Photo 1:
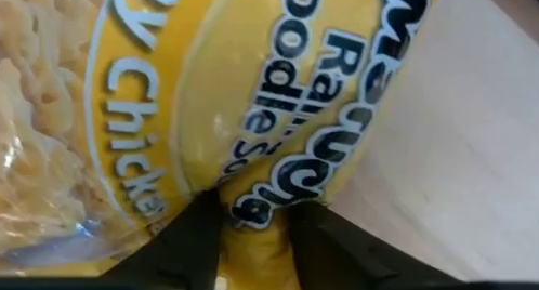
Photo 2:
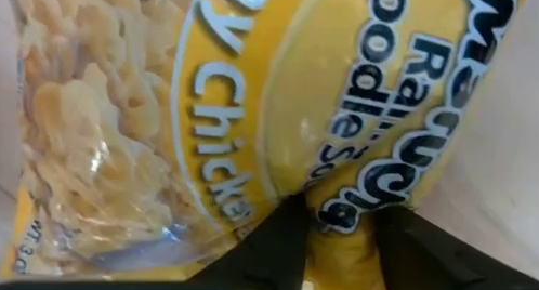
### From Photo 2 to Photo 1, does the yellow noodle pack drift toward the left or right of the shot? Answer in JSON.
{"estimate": "left"}

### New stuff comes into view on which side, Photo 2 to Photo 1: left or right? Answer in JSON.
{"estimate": "right"}

